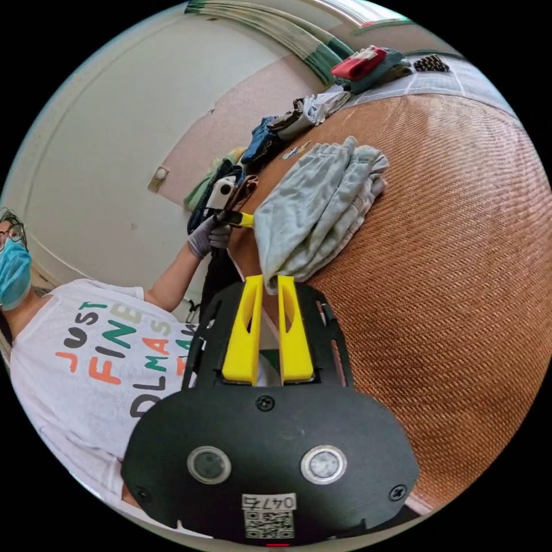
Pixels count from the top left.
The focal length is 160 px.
How much distance separates the camera from the spot at pixel 412,307? approx. 13.7 cm
At what distance from the camera does the spot at pixel 359,225 appear? approx. 21.3 cm
Please tell me the depth of the spot at pixel 414,205 as seen from the camera. approx. 16.0 cm
